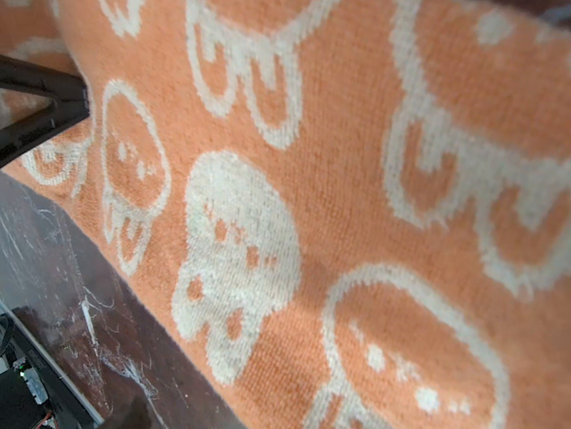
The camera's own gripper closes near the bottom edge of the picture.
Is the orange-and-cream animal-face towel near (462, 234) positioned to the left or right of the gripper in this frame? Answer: Easy: right.
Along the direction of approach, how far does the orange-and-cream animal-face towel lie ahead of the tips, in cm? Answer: 0.8 cm forward.
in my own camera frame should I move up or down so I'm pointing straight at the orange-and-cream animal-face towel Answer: The gripper should go up.
